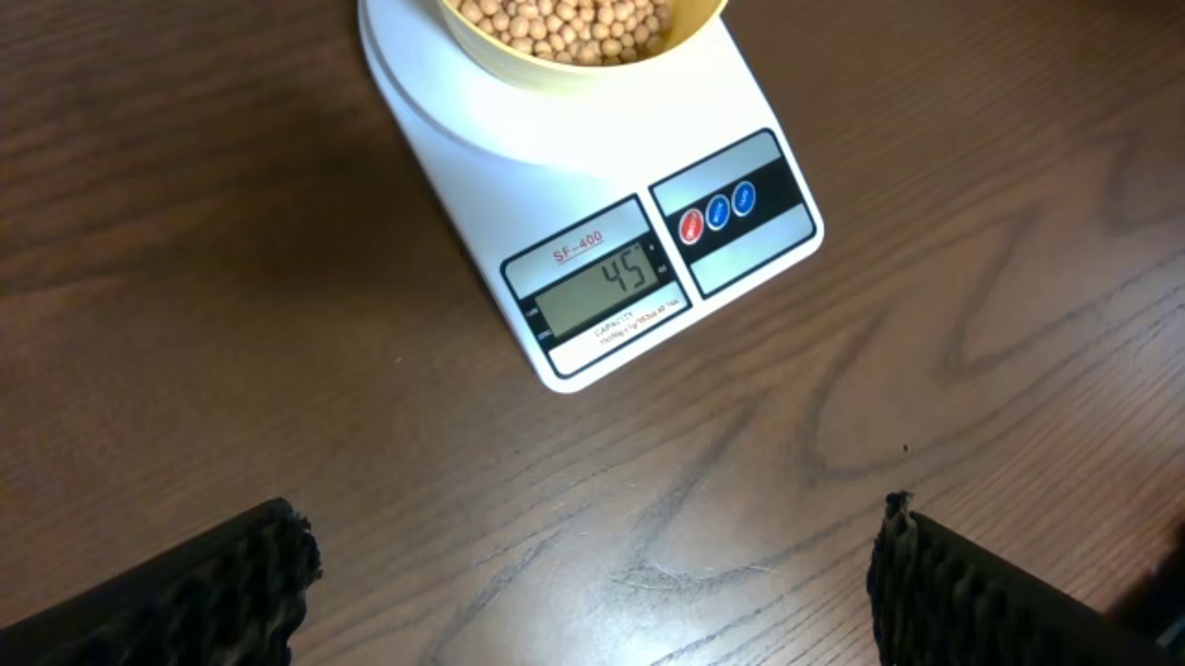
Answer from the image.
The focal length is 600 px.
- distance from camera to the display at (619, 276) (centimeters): 25.5
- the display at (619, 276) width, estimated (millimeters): 19
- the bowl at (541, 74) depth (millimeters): 197
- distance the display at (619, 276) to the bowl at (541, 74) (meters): 0.088
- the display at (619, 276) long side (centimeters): 5.0
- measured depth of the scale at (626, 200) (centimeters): 25.5
